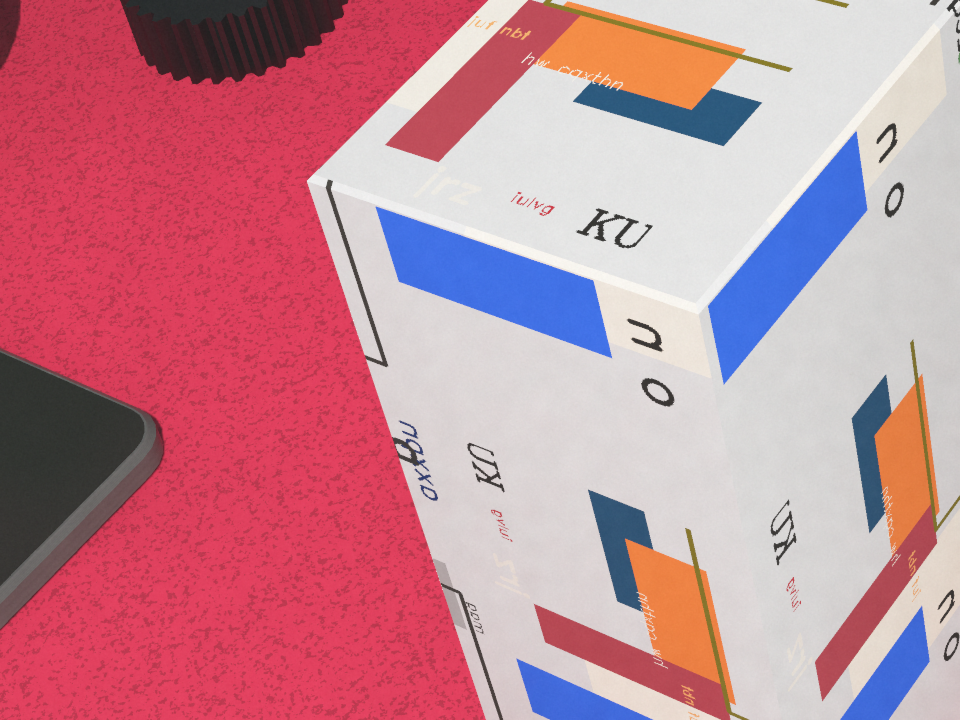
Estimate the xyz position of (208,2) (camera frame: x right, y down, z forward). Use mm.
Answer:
(-65, -85, 616)

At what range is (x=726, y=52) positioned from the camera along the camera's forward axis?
1.111 feet

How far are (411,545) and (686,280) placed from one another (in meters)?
0.201

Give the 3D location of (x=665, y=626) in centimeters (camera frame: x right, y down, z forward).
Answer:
(2.6, 3.7, 36.1)

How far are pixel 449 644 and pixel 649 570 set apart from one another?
0.133 m

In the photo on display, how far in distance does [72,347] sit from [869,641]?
242 mm

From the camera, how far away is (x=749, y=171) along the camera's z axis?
1.052 ft

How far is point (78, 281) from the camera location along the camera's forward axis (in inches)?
22.83

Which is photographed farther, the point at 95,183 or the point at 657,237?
the point at 95,183

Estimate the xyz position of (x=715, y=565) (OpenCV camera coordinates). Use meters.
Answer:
(0.031, 0.027, 0.342)

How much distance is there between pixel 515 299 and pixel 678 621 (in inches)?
2.29

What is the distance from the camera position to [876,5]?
339 mm

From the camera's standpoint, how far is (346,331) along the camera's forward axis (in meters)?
0.549

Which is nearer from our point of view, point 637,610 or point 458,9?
point 637,610

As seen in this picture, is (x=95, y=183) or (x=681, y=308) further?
(x=95, y=183)

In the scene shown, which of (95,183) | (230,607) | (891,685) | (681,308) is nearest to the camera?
(681,308)

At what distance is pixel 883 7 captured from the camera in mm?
339

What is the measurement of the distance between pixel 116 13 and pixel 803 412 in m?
0.357

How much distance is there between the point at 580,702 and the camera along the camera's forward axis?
0.393 meters

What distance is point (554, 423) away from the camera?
1.123 feet

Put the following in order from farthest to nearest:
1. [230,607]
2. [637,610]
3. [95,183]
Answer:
[95,183], [230,607], [637,610]

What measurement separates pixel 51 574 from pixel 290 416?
5.9 cm

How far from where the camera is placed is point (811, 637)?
0.359 meters
